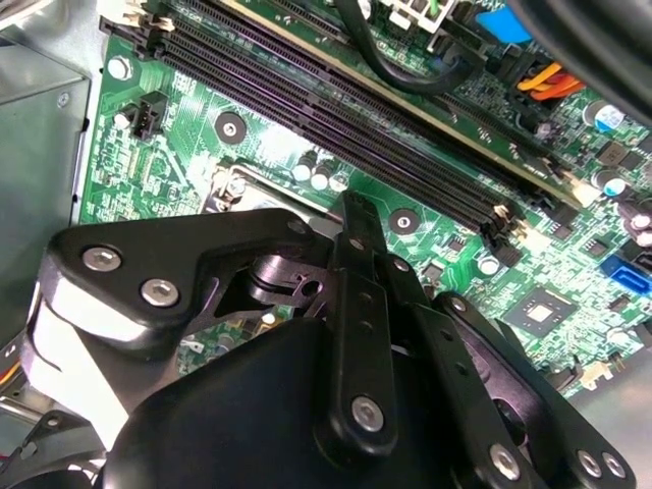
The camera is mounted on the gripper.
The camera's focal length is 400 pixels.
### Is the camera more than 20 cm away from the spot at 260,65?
No.

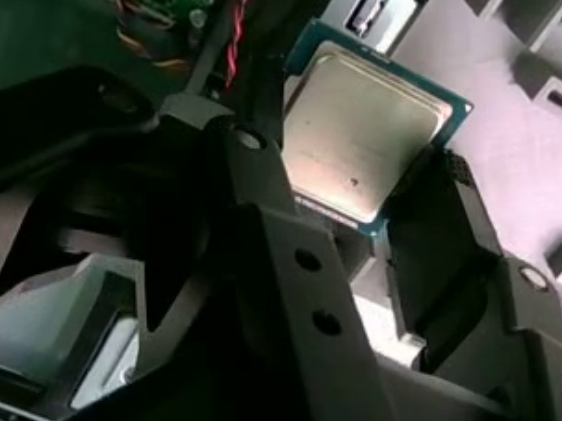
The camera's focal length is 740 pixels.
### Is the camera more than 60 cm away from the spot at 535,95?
No.

